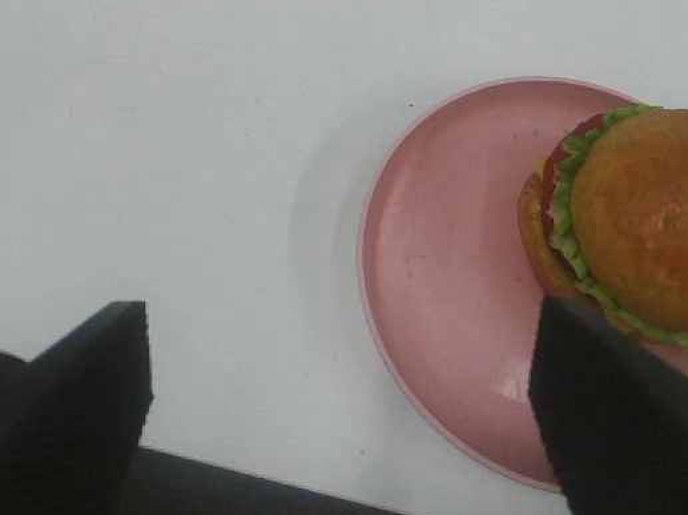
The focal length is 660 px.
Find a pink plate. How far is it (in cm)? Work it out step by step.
Position in the image: (447, 296)
Edge pixels: (444, 435), (511, 79)
Apparent size = sqrt((511 - 444)**2 + (435 - 79)**2) = 362 px
True size ~ 18.9 cm
Distance = focal length * true size / apparent size = 660 * 18.9 / 362 = 34.5 cm
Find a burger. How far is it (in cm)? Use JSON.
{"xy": [654, 230], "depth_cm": 26.0}
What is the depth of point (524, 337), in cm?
33.2
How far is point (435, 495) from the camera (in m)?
0.307
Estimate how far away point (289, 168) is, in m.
0.369
